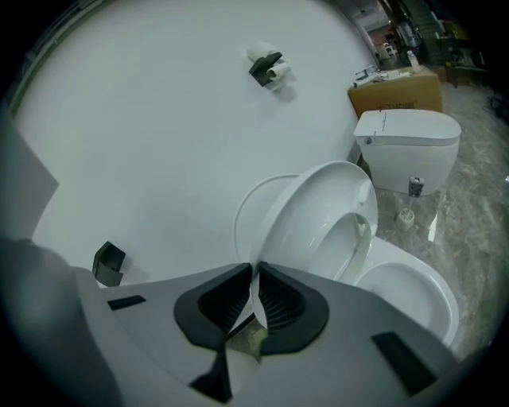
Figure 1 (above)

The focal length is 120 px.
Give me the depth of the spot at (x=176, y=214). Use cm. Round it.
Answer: 41cm
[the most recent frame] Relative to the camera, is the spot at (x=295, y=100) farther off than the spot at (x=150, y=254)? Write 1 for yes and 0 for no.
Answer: 1
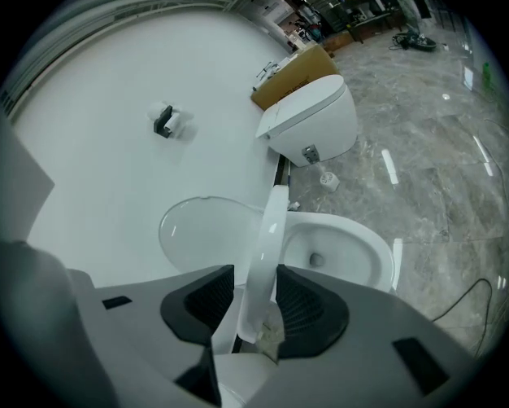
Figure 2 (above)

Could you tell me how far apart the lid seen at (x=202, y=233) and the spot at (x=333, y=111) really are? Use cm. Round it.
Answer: 89cm
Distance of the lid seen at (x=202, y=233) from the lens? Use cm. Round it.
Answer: 44cm
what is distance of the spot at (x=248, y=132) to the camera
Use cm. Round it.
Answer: 100cm
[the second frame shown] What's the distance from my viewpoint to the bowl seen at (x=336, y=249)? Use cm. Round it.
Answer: 45cm
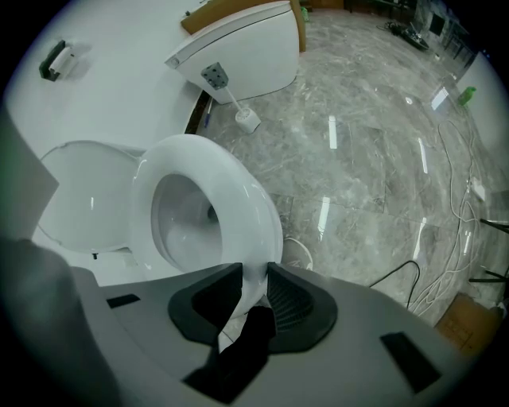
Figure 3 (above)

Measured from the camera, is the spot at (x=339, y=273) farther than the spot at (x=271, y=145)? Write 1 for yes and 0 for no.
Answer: 0
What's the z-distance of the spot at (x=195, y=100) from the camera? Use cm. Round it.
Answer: 71cm
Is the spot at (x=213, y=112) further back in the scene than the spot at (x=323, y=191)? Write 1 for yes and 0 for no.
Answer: 1
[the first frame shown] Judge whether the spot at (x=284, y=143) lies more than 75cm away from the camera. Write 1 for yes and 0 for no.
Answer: 0
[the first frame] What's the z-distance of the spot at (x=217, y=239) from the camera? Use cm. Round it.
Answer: 51cm
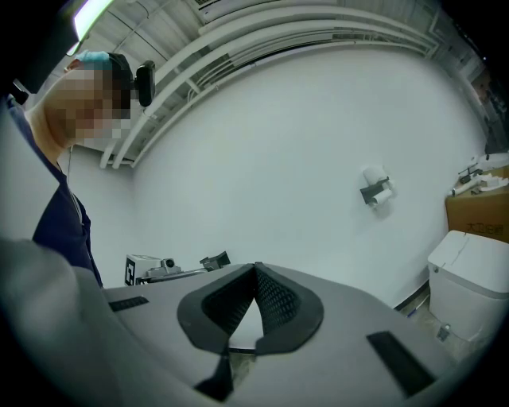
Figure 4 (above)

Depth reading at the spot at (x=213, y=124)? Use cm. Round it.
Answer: 88cm
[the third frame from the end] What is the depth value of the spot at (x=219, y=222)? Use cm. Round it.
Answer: 47cm
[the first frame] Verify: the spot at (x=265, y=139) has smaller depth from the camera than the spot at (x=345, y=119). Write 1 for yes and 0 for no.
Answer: 1
